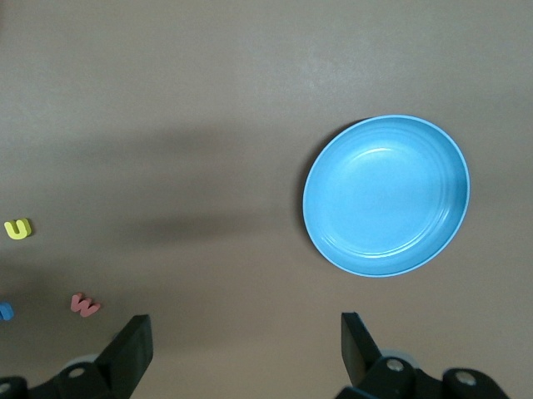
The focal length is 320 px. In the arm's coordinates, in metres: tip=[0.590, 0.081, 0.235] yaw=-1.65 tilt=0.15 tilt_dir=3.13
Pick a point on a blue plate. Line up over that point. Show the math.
Blue plate: pixel (387, 189)
Going straight down, the gripper lands at: (254, 197)
Offset right in the picture ≈ 0.162 m
Offset up in the picture ≈ 0.009 m
Picture right, in the arm's axes = (cos(yaw), sin(yaw)) = (cos(-1.65), sin(-1.65)) = (-0.079, -0.997)
Picture up, in the arm's axes = (-sin(yaw), cos(yaw)) = (0.997, -0.079)
Move = offset right × picture right + offset up × picture up = 0.162 × (-0.079, -0.997) + 0.009 × (0.997, -0.079) = (-0.004, -0.162) m
Goal = tip + move = (0.590, 0.081) + (-0.004, -0.162) = (0.586, -0.081) m
Length of the move = √((-0.004)² + (-0.162)²) = 0.162 m
Lined up to begin with (within 0.02 m)? 0.162 ≥ 0.02, so no
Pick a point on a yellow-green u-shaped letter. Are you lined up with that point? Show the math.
Yellow-green u-shaped letter: pixel (19, 229)
Going straight down, the gripper lands at: (254, 197)
Offset right in the picture ≈ -0.285 m
Offset up in the picture ≈ -0.031 m
Picture right, in the arm's axes = (cos(yaw), sin(yaw)) = (cos(-1.65), sin(-1.65)) = (-0.079, -0.997)
Picture up, in the arm's axes = (-sin(yaw), cos(yaw)) = (0.997, -0.079)
Move = offset right × picture right + offset up × picture up = -0.285 × (-0.079, -0.997) + (-0.031) × (0.997, -0.079) = (-0.008, 0.287) m
Goal = tip + move = (0.590, 0.081) + (-0.008, 0.287) = (0.582, 0.368) m
Length of the move = √((-0.008)² + 0.287²) = 0.287 m
Lined up (within 0.02 m)? 0.287 ≥ 0.02, so no
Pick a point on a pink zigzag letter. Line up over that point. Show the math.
Pink zigzag letter: pixel (78, 305)
Going straight down, the gripper lands at: (254, 197)
Offset right in the picture ≈ -0.234 m
Offset up in the picture ≈ -0.139 m
Picture right, in the arm's axes = (cos(yaw), sin(yaw)) = (cos(-1.65), sin(-1.65)) = (-0.079, -0.997)
Picture up, in the arm's axes = (-sin(yaw), cos(yaw)) = (0.997, -0.079)
Move = offset right × picture right + offset up × picture up = -0.234 × (-0.079, -0.997) + (-0.139) × (0.997, -0.079) = (-0.120, 0.244) m
Goal = tip + move = (0.590, 0.081) + (-0.120, 0.244) = (0.470, 0.325) m
Length of the move = √((-0.120)² + 0.244²) = 0.272 m
Lined up to begin with (within 0.02 m)? 0.272 ≥ 0.02, so no
